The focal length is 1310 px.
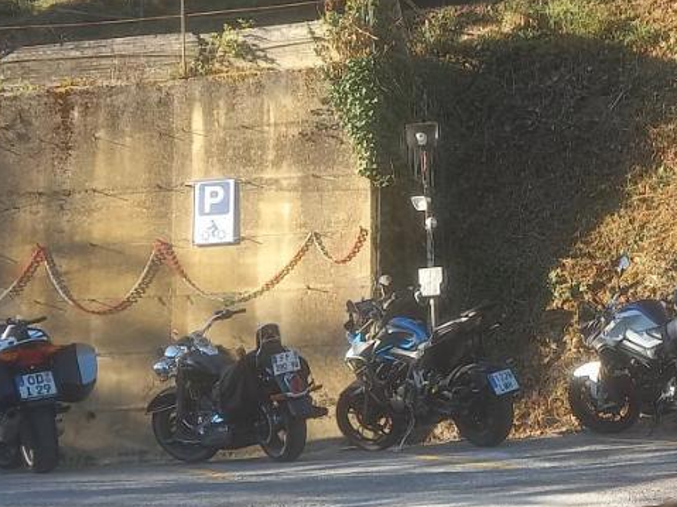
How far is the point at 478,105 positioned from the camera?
14929mm

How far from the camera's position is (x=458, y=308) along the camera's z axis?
13675 mm

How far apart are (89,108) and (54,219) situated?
4.02 feet

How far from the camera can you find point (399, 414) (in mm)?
10829

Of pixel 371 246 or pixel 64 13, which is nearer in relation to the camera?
pixel 371 246

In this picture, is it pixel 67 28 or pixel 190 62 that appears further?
pixel 67 28

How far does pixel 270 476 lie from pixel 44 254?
573 centimetres

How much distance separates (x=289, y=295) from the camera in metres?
13.1

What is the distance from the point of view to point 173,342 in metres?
13.2

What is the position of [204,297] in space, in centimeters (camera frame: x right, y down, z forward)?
(-132, 44, 1338)

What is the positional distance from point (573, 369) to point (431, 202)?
3376 mm

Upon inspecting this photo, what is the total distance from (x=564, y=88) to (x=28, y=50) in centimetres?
662

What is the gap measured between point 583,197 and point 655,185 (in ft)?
2.61

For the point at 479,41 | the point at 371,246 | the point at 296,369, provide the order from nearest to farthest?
the point at 296,369 < the point at 371,246 < the point at 479,41

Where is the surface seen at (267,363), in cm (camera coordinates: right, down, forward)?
(-56, 89, 1068)

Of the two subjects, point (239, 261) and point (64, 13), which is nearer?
point (239, 261)

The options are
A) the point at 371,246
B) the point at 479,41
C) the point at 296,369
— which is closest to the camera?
the point at 296,369

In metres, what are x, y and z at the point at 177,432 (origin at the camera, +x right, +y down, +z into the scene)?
(-1.33, 1.51, 11.22)

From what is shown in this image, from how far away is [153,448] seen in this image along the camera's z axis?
1313 centimetres

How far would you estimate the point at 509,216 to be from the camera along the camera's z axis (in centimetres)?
1411

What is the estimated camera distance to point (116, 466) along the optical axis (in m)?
12.1

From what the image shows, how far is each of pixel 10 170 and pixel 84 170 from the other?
0.83 m

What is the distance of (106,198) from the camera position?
45.9 feet
